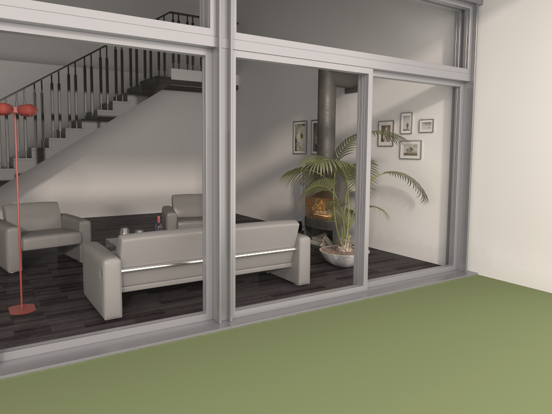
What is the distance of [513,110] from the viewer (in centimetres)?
512

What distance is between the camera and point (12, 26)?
9.96 feet

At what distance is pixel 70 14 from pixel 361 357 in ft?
9.93

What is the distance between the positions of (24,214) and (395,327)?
469 cm

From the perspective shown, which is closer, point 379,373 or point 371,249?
point 379,373

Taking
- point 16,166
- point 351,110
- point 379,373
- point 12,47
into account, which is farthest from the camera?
point 12,47

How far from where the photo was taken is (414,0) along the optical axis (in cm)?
508

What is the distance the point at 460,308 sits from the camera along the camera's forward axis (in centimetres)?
437

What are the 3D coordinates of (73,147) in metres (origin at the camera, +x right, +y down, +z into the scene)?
(-4.03, -0.81, 9.49)

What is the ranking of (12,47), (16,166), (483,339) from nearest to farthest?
1. (483,339)
2. (16,166)
3. (12,47)

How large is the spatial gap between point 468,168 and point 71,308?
4.42m

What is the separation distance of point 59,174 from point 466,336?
8.20m

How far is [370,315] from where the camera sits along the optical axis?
13.7 ft

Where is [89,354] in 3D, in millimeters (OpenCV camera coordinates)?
(-1277, 1138, 3267)

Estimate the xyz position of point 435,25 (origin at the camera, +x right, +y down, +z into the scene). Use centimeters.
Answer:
(198, -202, 592)

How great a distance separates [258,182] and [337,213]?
401 centimetres

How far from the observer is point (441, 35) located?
19.2 feet

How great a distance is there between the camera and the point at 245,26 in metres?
9.90

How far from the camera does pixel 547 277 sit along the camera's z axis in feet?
16.0

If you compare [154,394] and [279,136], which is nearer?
[154,394]

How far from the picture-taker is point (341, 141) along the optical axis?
24.6 ft

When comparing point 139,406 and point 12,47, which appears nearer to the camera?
point 139,406

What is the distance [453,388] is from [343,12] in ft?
19.5
